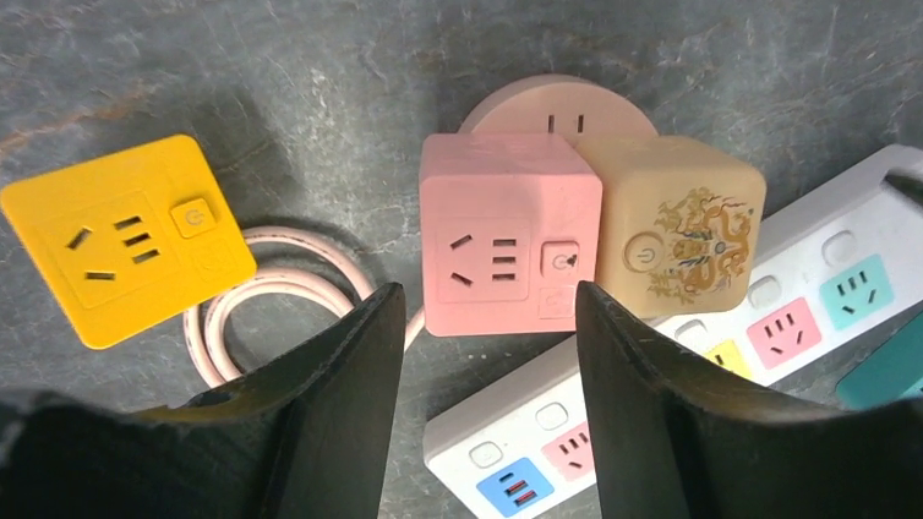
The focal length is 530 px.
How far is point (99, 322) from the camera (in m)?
0.173
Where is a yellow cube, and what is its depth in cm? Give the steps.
Position in the image: (121, 238)
Opposite edges: (92, 161), (168, 317)
Size in pixels = √((168 - 92)² + (317 - 161)²) = 174 px
True size ≈ 5.8 cm
Distance = focal length × true size / size in pixels = 530 × 5.8 / 174 = 17.7 cm
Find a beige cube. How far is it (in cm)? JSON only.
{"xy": [678, 225], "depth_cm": 18.0}
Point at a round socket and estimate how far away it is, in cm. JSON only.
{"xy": [556, 115], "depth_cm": 22.0}
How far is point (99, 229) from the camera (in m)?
0.174
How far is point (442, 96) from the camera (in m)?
0.241
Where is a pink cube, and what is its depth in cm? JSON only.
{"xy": [507, 231], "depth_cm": 17.3}
